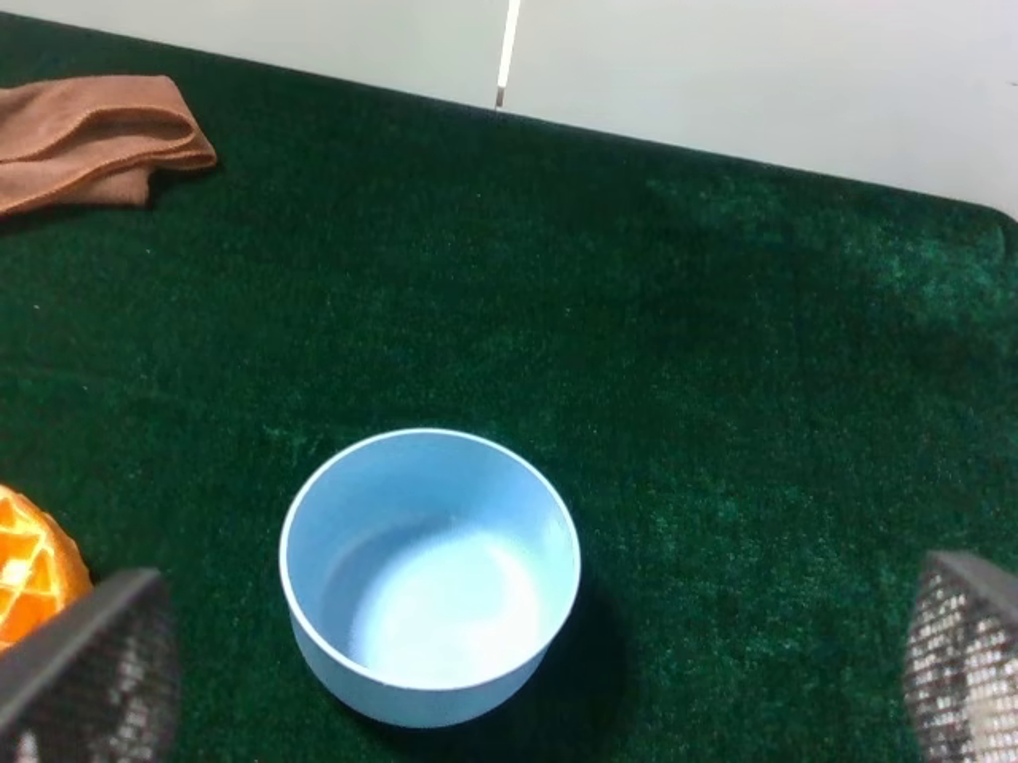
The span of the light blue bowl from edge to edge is 114 mm.
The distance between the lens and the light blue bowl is 422 mm.
